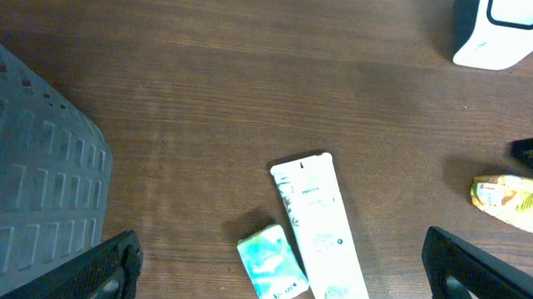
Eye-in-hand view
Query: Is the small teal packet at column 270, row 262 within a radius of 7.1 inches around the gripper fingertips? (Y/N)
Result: N
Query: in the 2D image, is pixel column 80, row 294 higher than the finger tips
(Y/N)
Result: N
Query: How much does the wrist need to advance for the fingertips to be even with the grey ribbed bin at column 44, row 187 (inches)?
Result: 3.8 inches
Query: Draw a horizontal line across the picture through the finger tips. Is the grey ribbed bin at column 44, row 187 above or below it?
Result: above
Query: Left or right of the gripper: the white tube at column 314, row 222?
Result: right
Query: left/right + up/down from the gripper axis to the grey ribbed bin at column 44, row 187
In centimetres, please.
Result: left by 16.9 centimetres and down by 4.4 centimetres
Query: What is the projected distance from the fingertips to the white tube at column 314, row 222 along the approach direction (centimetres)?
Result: 17.7 centimetres
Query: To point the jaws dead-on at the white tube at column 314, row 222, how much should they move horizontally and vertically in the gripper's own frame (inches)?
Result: right by 1.3 inches and down by 5.8 inches
